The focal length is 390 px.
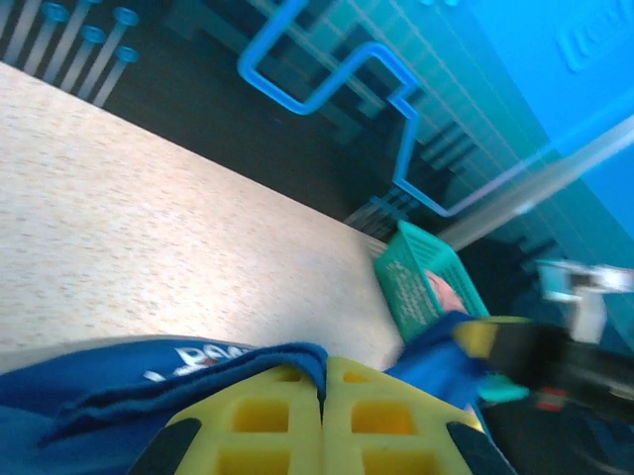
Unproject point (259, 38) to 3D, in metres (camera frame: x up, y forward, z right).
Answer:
(0.244, 0.470, -0.071)

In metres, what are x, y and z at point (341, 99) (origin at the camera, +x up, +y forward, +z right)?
(0.204, 0.571, 0.036)

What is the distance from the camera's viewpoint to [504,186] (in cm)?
85.0

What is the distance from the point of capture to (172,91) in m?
0.496

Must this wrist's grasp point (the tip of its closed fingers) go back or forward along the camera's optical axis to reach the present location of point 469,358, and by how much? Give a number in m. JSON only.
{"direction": "forward", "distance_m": 0.278}

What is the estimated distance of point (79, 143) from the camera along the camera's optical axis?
43.3cm

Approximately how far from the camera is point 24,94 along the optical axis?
16.41 inches

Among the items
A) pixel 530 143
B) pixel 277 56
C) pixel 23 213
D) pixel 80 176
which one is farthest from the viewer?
pixel 530 143

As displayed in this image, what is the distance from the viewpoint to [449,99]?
0.620m

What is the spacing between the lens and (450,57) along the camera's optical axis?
559mm

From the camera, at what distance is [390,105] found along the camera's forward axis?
0.602 metres

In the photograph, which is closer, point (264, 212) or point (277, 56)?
point (277, 56)

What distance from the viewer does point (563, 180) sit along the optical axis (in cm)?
81.4

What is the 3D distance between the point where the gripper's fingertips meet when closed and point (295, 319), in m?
0.451

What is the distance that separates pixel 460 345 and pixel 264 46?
41.5 cm

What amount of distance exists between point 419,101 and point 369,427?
612 millimetres

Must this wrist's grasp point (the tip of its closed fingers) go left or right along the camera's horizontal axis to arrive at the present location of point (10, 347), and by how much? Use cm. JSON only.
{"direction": "left", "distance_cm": 22.9}

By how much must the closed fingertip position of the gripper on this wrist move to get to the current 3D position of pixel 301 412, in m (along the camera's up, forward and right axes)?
(0.004, -0.027, -0.004)

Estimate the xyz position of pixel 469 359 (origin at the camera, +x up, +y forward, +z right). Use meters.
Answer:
(-0.119, 0.371, 0.147)

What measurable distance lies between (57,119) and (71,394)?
313 mm

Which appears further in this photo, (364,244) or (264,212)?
(364,244)

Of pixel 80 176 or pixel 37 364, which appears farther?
pixel 80 176

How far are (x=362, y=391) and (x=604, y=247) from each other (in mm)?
867

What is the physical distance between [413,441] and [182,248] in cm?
43.6

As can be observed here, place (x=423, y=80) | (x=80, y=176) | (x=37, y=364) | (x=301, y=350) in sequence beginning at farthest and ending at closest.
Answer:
(x=423, y=80) > (x=80, y=176) > (x=37, y=364) > (x=301, y=350)

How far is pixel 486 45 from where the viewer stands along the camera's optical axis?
0.556 metres

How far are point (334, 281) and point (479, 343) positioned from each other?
327mm
